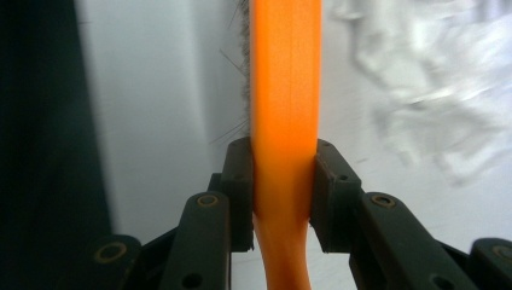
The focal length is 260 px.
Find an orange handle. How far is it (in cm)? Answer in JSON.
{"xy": [285, 19], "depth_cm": 8.1}
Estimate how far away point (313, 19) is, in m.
0.081
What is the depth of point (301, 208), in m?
0.091
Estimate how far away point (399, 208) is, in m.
0.069
